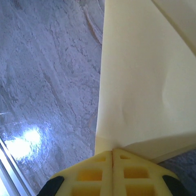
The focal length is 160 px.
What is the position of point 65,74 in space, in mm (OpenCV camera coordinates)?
(-23, -17, 113)

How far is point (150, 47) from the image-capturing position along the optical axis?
0.069 m

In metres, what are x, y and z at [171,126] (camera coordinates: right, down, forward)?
(0.032, 0.012, 0.067)

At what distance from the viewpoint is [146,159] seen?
0.263 feet

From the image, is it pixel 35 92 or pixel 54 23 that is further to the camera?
pixel 35 92

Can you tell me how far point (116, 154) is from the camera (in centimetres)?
8.4

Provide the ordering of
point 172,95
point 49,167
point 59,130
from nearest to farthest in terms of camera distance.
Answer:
point 172,95, point 59,130, point 49,167

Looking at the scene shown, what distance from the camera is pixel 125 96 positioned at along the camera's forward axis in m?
0.082

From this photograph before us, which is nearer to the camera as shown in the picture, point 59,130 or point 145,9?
point 145,9

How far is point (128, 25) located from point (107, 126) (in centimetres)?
5.5

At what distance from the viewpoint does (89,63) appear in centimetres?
9.6

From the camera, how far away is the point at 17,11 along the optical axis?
5.61 inches

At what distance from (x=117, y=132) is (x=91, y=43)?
5.3 cm

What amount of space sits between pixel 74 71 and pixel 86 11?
0.037 meters

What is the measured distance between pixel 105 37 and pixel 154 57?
3.1cm

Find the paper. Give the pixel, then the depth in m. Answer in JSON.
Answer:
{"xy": [156, 81], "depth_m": 0.070}

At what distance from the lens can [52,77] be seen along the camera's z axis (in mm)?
124

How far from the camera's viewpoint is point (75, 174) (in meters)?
0.067
